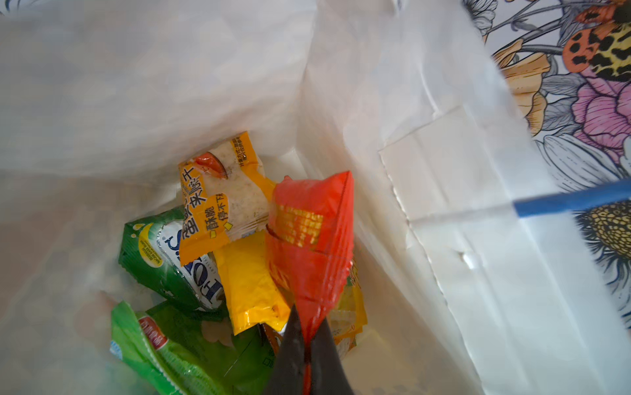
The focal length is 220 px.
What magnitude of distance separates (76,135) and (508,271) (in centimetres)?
18.3

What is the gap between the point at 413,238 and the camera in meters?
0.11

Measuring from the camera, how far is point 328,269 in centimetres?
7.8

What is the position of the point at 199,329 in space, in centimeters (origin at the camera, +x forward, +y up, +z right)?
(21.3, -12.5, -10.4)

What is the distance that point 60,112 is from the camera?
8.1 centimetres

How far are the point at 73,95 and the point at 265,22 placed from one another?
0.239 ft

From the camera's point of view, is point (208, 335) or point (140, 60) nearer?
point (140, 60)

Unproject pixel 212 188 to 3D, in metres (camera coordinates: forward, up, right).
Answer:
(0.167, 0.001, -0.071)

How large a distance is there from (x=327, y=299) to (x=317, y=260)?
0.01 meters

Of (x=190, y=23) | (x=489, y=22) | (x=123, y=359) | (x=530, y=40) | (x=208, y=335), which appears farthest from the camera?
(x=489, y=22)

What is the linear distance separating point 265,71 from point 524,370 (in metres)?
0.17

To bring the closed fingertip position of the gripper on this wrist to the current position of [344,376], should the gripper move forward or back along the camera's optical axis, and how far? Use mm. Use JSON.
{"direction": "back", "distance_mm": 34}

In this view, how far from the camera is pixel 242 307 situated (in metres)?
0.14

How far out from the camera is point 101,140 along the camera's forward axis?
0.356ft

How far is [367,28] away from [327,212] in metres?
0.07

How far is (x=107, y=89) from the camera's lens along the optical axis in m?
0.08

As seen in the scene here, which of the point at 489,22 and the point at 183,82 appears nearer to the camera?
the point at 183,82

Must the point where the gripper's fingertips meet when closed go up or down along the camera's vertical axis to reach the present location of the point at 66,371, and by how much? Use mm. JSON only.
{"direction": "down", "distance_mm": 35}

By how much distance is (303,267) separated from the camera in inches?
3.24

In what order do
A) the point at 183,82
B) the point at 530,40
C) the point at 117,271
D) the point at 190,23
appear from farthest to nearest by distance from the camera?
the point at 530,40 > the point at 117,271 > the point at 183,82 > the point at 190,23

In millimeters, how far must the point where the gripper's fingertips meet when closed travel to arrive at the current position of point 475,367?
85

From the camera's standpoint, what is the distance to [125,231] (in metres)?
0.18

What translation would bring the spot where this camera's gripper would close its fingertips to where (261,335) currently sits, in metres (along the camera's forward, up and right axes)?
(0.150, -0.099, -0.051)

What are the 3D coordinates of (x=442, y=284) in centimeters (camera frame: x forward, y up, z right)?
(10.5, -4.2, 6.4)

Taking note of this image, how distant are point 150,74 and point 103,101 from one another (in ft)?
0.07

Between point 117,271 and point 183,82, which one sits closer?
point 183,82

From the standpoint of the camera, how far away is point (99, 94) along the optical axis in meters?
0.08
